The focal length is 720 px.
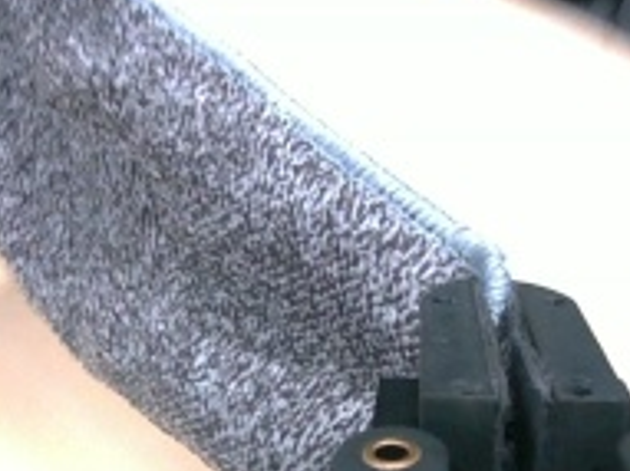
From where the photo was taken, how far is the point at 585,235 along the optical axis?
1.116 ft

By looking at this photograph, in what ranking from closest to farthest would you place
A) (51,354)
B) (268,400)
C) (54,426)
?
1. (268,400)
2. (54,426)
3. (51,354)

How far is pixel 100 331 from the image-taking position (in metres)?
0.188

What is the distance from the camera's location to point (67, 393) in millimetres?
294

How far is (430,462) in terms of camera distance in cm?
6.7

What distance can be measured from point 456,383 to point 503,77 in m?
0.385

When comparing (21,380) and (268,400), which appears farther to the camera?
(21,380)

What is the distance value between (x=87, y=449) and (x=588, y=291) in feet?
0.722

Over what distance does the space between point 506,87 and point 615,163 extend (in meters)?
0.084

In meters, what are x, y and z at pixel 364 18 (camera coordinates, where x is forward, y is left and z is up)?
(0.477, -0.034, 0.140)

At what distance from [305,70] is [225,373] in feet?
0.986

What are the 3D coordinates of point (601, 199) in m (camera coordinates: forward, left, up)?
(0.358, -0.149, 0.019)

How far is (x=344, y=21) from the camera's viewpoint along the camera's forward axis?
0.475 m

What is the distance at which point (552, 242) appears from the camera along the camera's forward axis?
1.111ft

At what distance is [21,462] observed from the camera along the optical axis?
0.899 feet

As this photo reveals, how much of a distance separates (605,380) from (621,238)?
0.290m

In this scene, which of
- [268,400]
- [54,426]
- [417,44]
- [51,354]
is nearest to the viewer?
[268,400]

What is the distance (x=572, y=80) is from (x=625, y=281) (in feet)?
0.525

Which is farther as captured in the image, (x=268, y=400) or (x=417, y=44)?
(x=417, y=44)

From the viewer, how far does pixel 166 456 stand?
0.889 feet

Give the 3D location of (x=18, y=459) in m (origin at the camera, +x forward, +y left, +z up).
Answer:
(0.275, 0.106, -0.082)

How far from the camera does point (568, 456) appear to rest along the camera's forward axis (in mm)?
72
